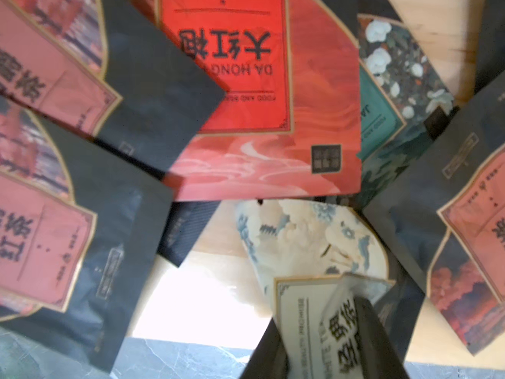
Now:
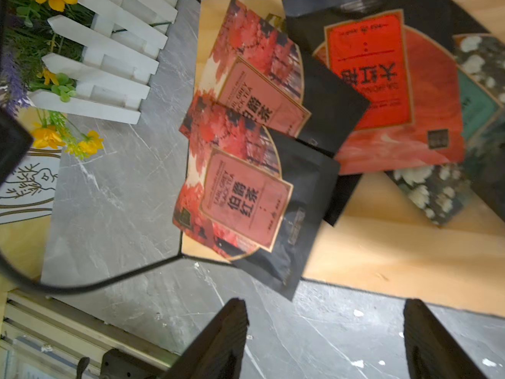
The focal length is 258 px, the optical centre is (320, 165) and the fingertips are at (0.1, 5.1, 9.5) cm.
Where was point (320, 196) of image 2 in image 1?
[144, 234]
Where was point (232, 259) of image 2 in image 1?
out of view
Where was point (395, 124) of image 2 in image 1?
[264, 130]
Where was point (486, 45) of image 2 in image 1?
[396, 38]
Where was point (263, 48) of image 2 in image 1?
out of view
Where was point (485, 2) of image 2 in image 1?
out of view
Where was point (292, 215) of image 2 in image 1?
[101, 258]
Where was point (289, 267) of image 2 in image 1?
[101, 330]
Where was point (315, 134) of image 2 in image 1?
[130, 135]
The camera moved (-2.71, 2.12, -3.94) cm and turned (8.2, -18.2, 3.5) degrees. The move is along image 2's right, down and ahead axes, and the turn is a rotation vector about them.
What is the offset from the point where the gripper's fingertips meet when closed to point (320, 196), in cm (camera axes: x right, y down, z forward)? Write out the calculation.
Match in image 1: (144, 234)
Lens distortion: small
Corrected for the turn = (144, 234) rotated by (-8.2, 18.2, -3.5) degrees = (245, 270)
Shift in x = 245 - 320 = -75 px
Pixels from centre = 245 - 320 = -75 px
Depth = (focal length * move right - pixels from centre * move ahead) / shift = (258 * (-2.71) - (-75) * (-3.94)) / (-75) = (-699.18 - 295.5) / (-75) = -994.68 / (-75) = 13.3 cm
Right of the camera = (x - centre x) * depth / focal length = (320 - 320) * 13.3 / 258 = 0.0 cm
Down from the camera = (y - centre y) * depth / focal length = (196 - 165) * 13.3 / 258 = 1.6 cm
From the fingertips = (right, down, depth) - fingertips = (0.0, 1.6, 13.3) - (0.1, 5.1, 9.5) = (-0.1, -3.5, 3.8) cm
Between the fingers? no
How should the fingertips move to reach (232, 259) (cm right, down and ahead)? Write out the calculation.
Match in image 1: out of view, so can't triangulate
Estimated depth ~ 15.7 cm
Right of the camera ~ -5.4 cm
Down from the camera ~ 5.4 cm
From the fingertips = (right, down, depth) - fingertips = (-5.4, 5.4, 15.7) - (0.1, 5.1, 9.5) = (-5.5, 0.3, 6.2) cm
Between the fingers? no
